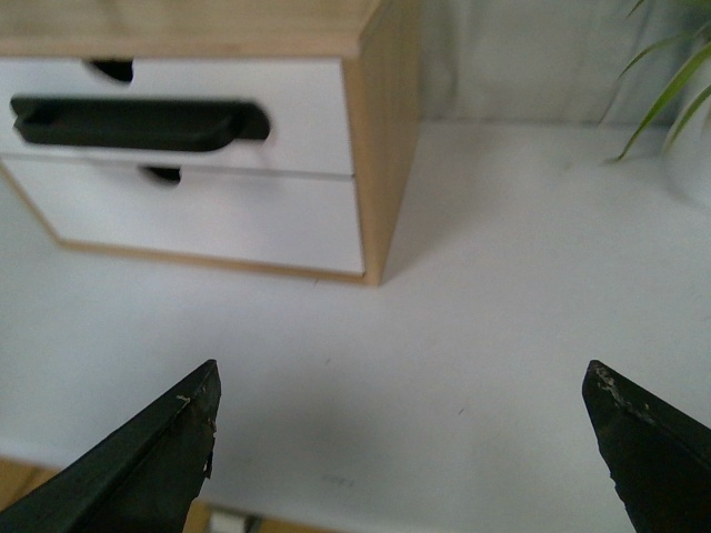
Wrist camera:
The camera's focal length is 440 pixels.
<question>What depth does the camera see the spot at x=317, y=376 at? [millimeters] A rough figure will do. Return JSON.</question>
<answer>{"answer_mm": 339}</answer>
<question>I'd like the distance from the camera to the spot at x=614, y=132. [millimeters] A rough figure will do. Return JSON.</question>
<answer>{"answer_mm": 528}</answer>
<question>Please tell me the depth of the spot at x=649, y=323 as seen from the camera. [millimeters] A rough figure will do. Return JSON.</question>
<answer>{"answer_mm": 346}</answer>
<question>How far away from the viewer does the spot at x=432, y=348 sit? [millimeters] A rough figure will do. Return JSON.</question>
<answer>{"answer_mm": 348}</answer>
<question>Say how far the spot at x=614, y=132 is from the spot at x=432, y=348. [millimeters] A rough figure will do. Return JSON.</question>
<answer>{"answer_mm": 384}</answer>
